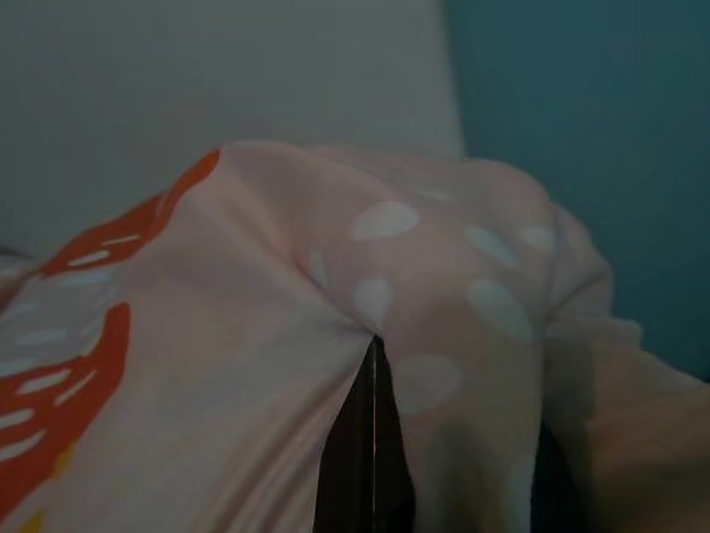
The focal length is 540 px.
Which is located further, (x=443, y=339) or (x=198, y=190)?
(x=198, y=190)

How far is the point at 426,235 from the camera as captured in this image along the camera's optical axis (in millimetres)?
102

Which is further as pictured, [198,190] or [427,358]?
[198,190]

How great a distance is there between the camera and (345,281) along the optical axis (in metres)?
0.111

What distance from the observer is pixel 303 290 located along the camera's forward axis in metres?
0.122

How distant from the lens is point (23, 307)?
0.206m

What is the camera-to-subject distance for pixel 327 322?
113 mm

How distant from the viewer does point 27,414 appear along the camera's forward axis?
0.144 meters

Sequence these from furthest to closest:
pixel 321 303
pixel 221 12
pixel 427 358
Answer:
pixel 221 12 > pixel 321 303 > pixel 427 358

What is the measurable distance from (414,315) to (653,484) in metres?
0.044

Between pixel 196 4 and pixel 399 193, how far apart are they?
25.4 cm

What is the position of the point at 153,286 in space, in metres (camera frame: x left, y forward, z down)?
(0.054, 0.149, 0.005)

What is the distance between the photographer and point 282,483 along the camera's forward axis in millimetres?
96

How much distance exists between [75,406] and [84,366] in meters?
0.013

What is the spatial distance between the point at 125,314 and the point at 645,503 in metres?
0.129

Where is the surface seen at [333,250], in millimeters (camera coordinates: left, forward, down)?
(5, 117, -3)

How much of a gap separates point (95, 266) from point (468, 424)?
0.563 ft

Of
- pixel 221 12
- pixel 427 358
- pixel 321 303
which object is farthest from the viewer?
pixel 221 12

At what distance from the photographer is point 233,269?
0.134m

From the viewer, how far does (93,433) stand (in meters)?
0.124

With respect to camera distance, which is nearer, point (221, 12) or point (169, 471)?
point (169, 471)

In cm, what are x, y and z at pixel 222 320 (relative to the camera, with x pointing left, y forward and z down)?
(3.1, 12.8, 1.3)

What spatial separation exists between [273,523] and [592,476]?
0.175 ft
